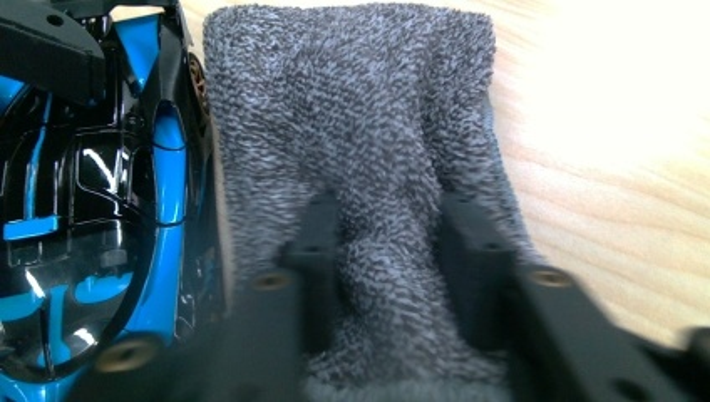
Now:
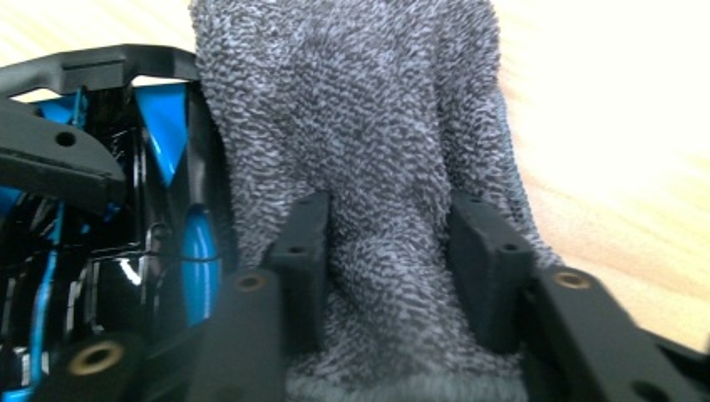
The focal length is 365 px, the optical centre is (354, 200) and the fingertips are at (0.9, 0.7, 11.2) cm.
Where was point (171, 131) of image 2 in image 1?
[147, 52]
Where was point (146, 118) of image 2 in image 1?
[126, 46]
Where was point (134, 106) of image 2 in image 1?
[114, 36]
